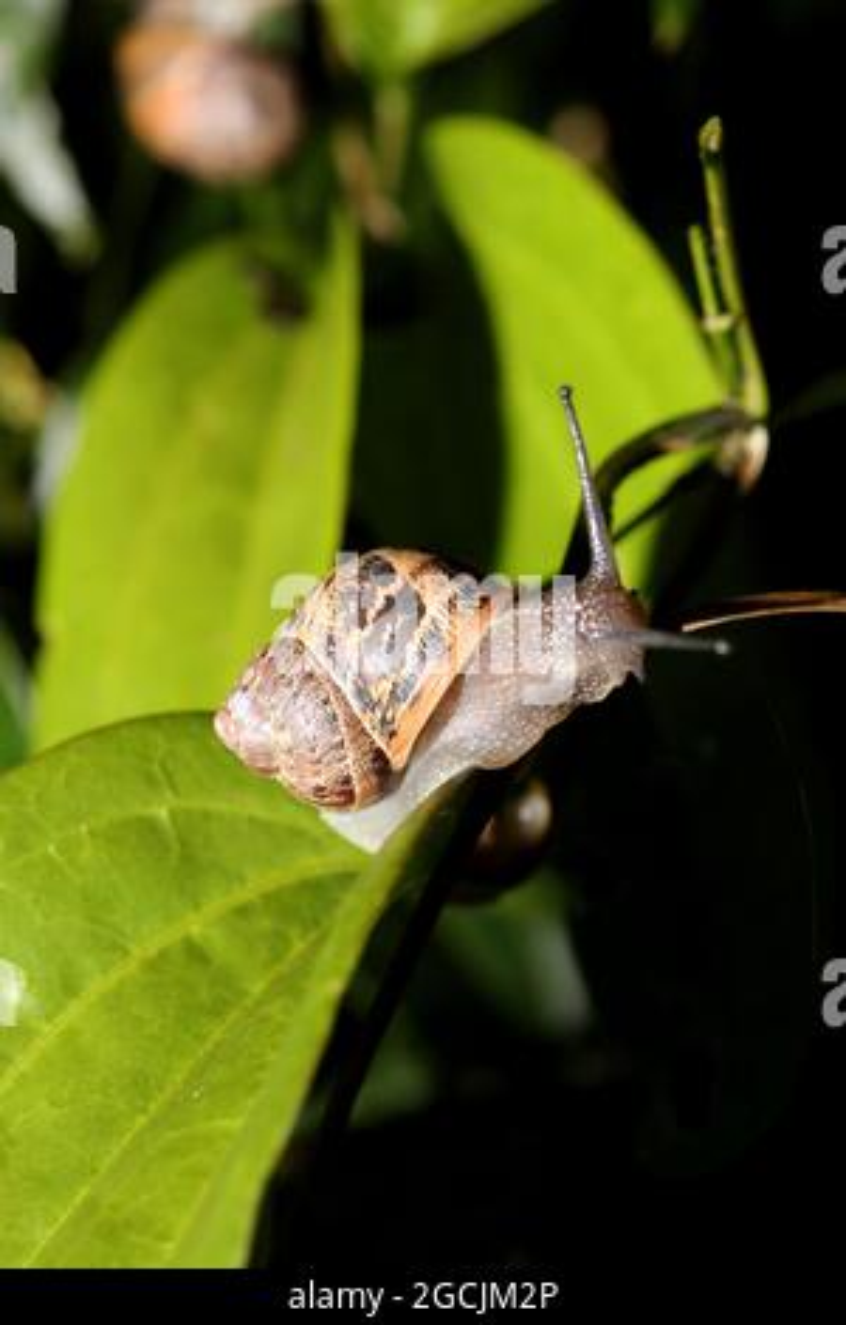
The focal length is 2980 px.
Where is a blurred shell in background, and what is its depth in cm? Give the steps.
Pixel: (207, 102)
Opposite edges: (117, 52), (294, 148)
Span in the image = √((294 - 117)² + (148 - 52)²) = 201 px
Actual span ≈ 2.6 cm
Depth = focal length · actual span / span in the image = 2980 · 2.6 / 201 = 38.5 cm
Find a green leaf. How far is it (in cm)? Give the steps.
Pixel: (195, 486)
Opposite edges: (71, 734), (336, 226)
Span in the image = √((336 - 71)² + (734 - 226)²) = 573 px
Actual span ≈ 6.6 cm
Depth = focal length · actual span / span in the image = 2980 · 6.6 / 573 = 34.3 cm
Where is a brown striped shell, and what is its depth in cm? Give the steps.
Pixel: (356, 678)
Opposite edges: (266, 773), (455, 570)
Span in the image = √((455 - 266)² + (773 - 570)²) = 277 px
Actual span ≈ 2.7 cm
Depth = focal length · actual span / span in the image = 2980 · 2.7 / 277 = 29.0 cm
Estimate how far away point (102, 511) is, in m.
0.34
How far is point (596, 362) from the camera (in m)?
0.32
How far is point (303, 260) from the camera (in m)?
0.36
